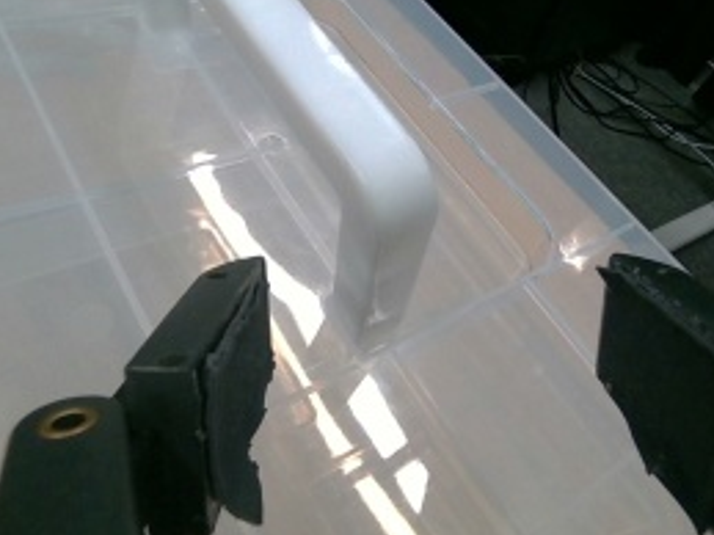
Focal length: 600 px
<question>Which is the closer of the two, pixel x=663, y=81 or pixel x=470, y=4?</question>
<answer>Pixel x=470, y=4</answer>
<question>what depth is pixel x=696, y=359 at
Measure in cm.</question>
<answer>About 8 centimeters</answer>
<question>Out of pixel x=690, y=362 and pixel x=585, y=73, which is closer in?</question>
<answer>Pixel x=690, y=362</answer>
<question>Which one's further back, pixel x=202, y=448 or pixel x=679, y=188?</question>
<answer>Pixel x=679, y=188</answer>
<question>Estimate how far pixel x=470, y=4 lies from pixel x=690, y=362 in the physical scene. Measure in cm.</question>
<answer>About 166 centimeters</answer>
